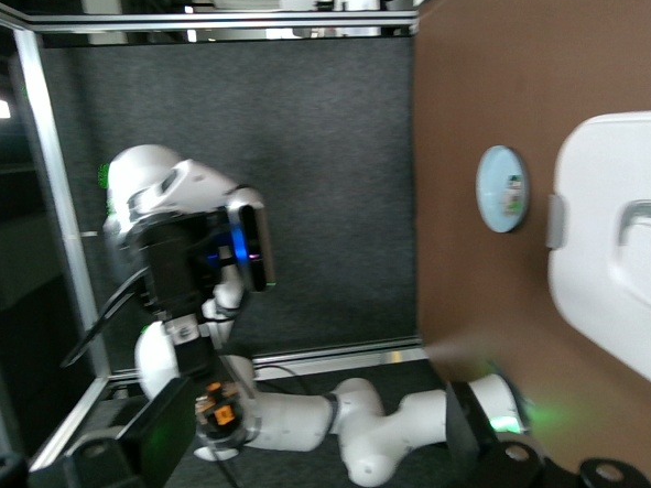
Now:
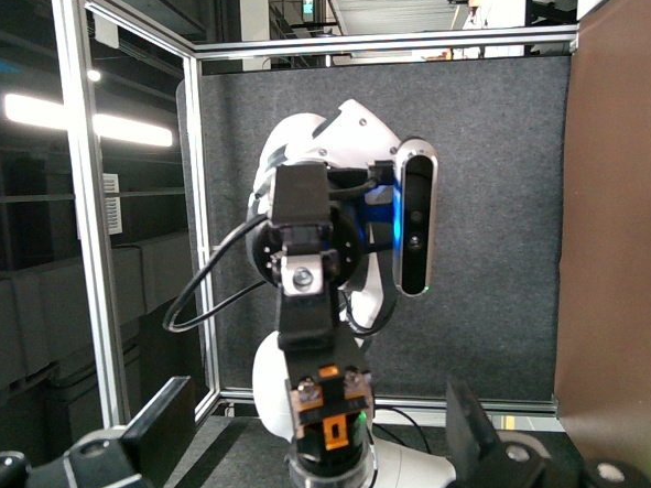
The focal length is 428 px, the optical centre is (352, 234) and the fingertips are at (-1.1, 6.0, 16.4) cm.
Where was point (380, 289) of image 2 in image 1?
[240, 280]
